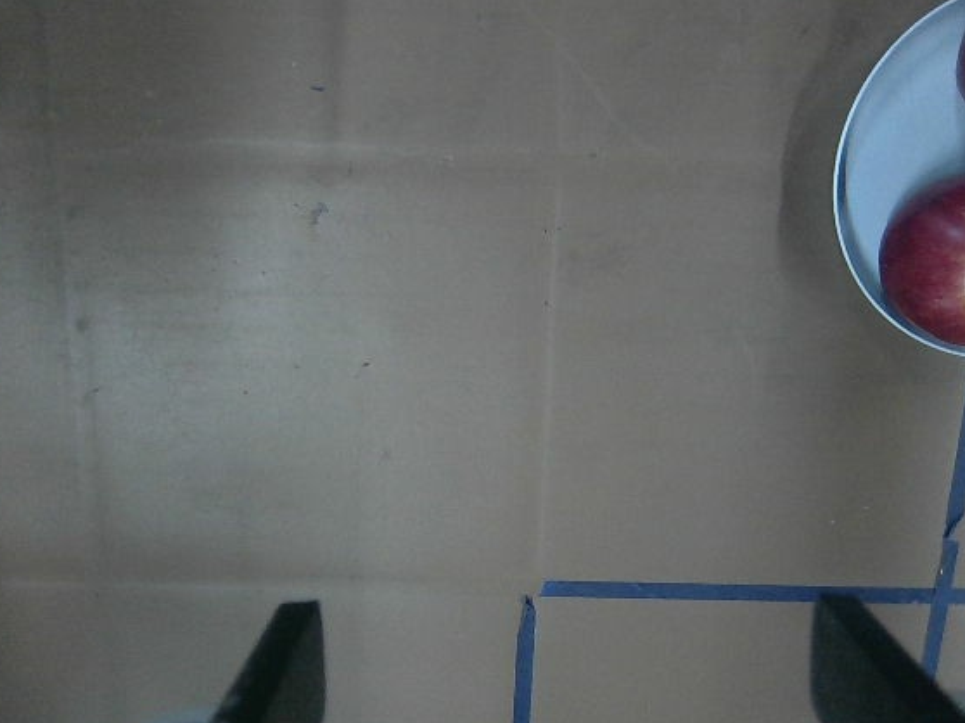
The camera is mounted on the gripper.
Prompt: Distance of the plate at <872, 170> from the gripper fingertips (inches)? Roughly is fine. Reply in plain English.
Response: I'd put it at 13 inches.

